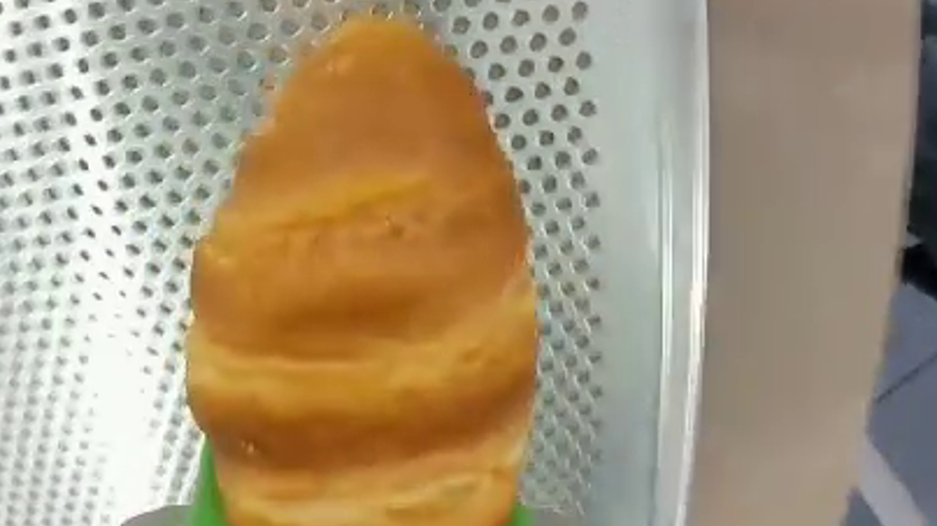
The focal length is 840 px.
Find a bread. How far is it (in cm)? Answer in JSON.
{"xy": [361, 324], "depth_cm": 9.9}
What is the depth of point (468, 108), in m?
0.110
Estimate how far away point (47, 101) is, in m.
0.224
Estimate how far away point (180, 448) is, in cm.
27.3
